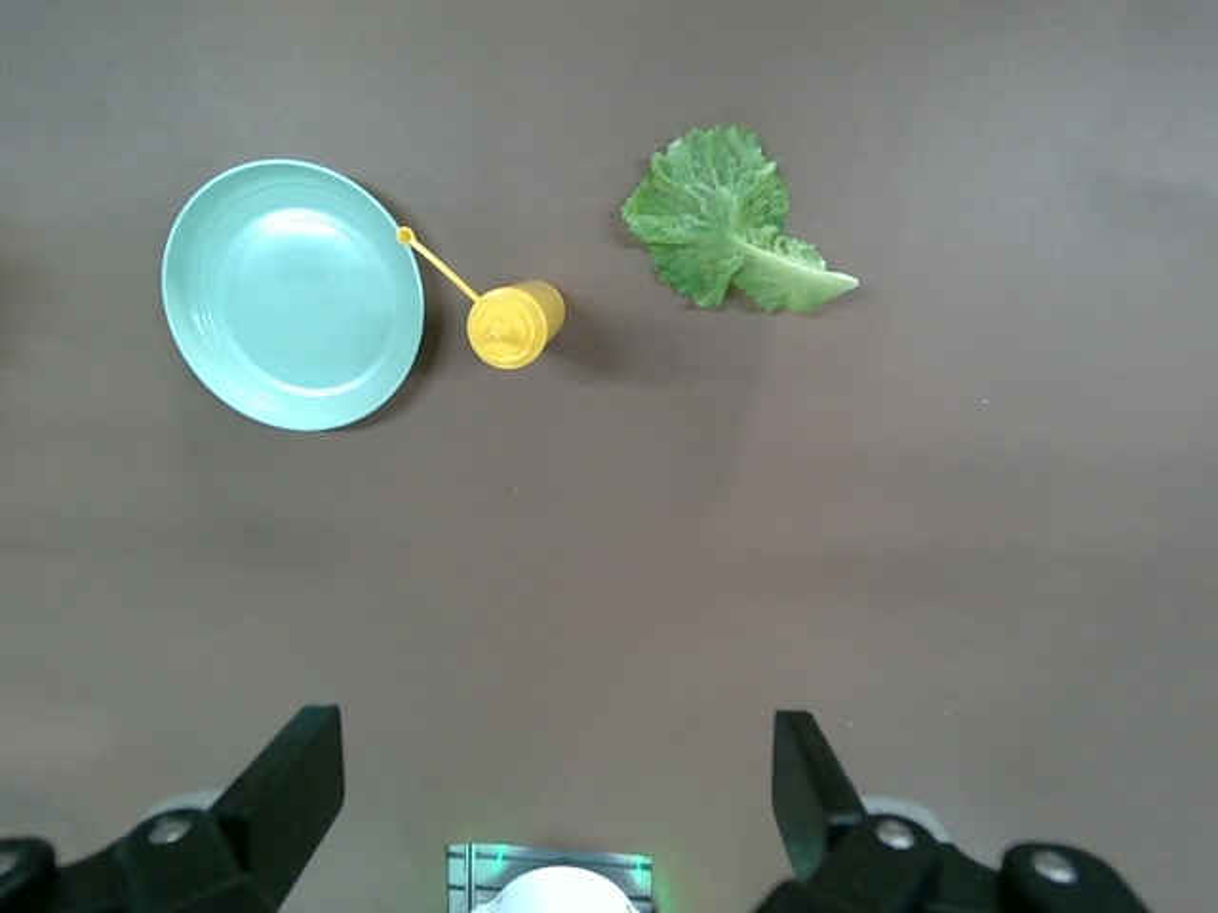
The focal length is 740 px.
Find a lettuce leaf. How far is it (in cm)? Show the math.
Location: (733, 221)
Edge pixels: (666, 147), (780, 311)
Span in the image = √((780 − 666)² + (311 − 147)²) = 200 px
Physical span ≈ 14.5 cm
Depth = focal length × physical span ÷ span in the image = 740 × 14.5 ÷ 200 = 53.6 cm
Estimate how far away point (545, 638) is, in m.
0.64
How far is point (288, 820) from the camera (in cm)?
12.5
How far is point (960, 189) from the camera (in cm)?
53.7
